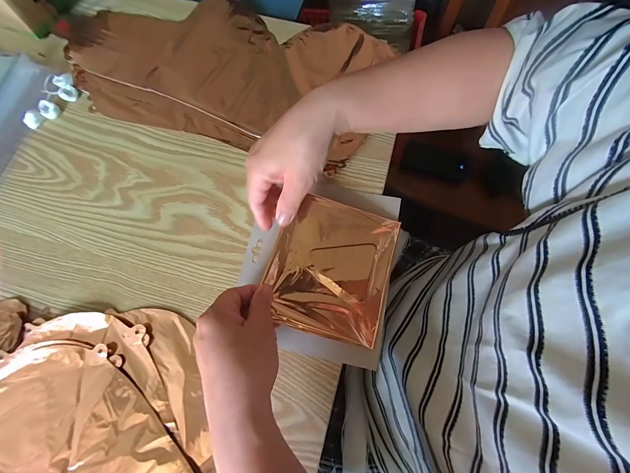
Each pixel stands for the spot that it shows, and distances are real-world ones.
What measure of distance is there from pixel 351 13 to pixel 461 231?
2.089 ft

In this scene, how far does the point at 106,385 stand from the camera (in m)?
0.297

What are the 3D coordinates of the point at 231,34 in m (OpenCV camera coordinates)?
(-0.123, -0.298, 0.431)

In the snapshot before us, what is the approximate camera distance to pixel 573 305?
0.631 ft

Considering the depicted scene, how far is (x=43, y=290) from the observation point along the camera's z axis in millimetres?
328

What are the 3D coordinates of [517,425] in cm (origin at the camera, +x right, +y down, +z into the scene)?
(13.4, 12.5, 19.4)

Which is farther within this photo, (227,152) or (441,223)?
(441,223)

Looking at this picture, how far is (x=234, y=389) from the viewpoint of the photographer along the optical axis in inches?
8.05

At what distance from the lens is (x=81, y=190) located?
0.363m

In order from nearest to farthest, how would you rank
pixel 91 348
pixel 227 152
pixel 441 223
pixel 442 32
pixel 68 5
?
pixel 91 348 → pixel 227 152 → pixel 68 5 → pixel 441 223 → pixel 442 32

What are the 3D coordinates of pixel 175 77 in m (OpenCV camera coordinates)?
(-0.196, -0.223, 0.409)

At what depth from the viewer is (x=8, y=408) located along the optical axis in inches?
11.36

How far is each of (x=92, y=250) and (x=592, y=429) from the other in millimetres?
453

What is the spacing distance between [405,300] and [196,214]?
1.005ft

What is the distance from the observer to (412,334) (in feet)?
1.178

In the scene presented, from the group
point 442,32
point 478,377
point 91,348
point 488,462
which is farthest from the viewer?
point 442,32

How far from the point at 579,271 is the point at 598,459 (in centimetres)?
10.5

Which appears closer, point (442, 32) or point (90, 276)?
point (90, 276)

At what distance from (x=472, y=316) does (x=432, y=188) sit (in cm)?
50.0

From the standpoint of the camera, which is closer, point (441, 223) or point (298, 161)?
point (298, 161)

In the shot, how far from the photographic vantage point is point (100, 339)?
31.1 centimetres

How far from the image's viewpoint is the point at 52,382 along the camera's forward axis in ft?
0.969

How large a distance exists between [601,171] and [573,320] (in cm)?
11.4
